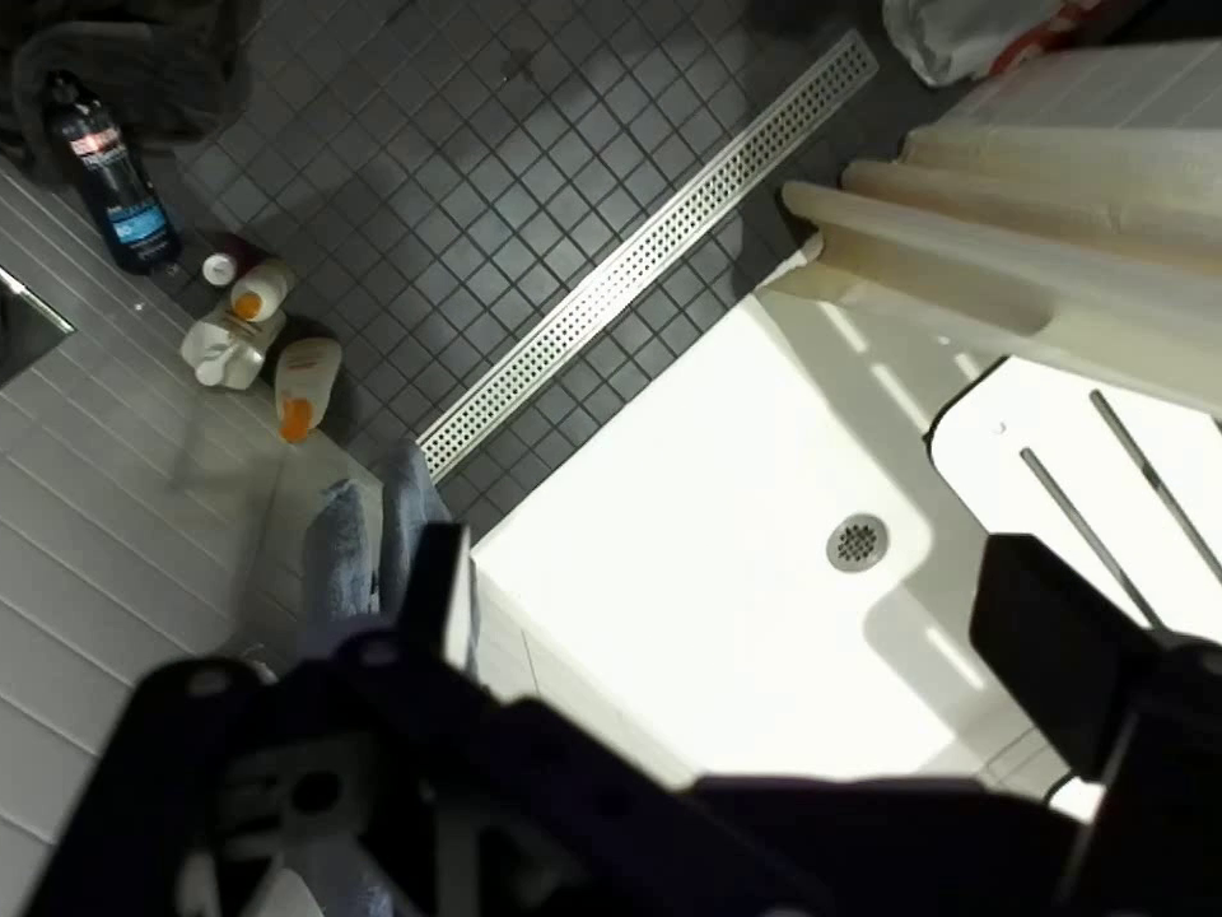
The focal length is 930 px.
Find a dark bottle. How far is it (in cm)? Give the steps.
Pixel: (115, 185)
Edge pixels: (75, 189), (134, 154)
Span in pixels = √((134 − 75)² + (189 − 154)²) = 69 px
Physical span ≈ 7.5 cm
Depth = focal length × physical span ÷ span in pixels = 930 × 7.5 ÷ 69 = 101.1 cm
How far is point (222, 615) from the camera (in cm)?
73.5
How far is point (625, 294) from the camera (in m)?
1.305
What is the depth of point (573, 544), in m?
1.366
